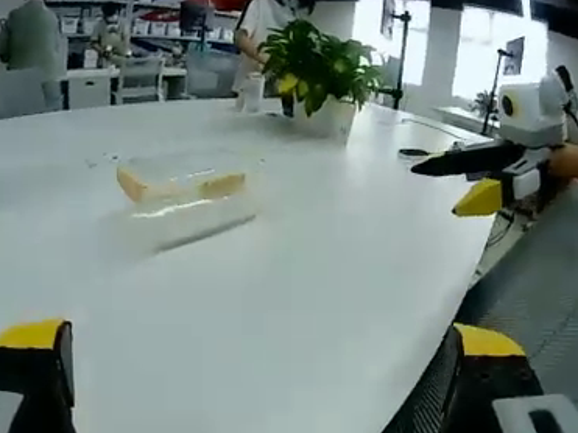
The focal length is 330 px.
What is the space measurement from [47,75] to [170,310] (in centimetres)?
248.6

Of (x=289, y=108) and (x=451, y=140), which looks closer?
(x=289, y=108)

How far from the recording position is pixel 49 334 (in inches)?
3.17

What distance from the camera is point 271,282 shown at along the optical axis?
32.4 centimetres

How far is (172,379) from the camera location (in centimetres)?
20.3

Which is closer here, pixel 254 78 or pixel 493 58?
pixel 254 78

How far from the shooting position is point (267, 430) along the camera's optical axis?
0.18m

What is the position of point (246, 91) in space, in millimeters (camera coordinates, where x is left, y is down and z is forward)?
(148, -447, 1114)

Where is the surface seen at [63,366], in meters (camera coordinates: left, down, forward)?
(0.066, 0.049, 0.075)

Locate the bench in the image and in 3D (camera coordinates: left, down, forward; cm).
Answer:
[236,335], at (4.1, 9.8, 25.5)

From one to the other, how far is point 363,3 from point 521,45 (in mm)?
4968

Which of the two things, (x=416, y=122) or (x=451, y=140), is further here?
(x=416, y=122)

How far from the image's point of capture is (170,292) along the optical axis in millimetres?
287

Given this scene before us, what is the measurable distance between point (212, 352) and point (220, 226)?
0.653 feet

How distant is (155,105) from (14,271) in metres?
1.02

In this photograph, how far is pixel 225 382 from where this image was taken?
21.1cm

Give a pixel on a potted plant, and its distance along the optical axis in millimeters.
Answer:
(321,78), 822 millimeters

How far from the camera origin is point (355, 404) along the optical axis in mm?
207

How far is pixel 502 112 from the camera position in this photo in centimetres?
30.0

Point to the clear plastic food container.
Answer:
(186, 192)
